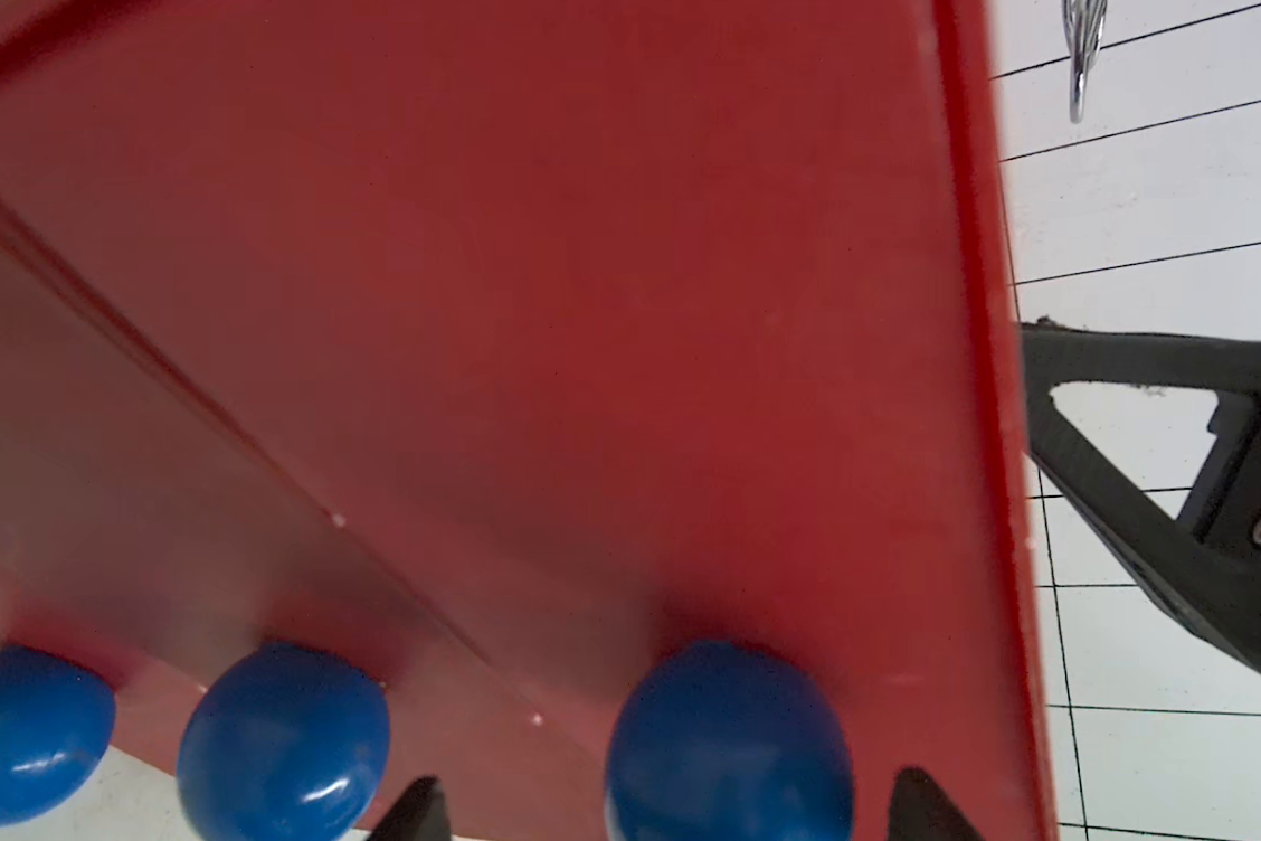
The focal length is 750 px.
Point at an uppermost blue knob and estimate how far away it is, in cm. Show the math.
Pixel: (730, 747)
Endpoints: (606, 792), (853, 792)
Size in the image = 853 - 606 = 247 px
Real size ≈ 2.8 cm
Depth = focal length × real size / size in the image = 750 × 2.8 / 247 = 8.5 cm
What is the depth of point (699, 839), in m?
0.081
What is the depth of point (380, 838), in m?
0.080
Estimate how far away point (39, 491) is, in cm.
9.7
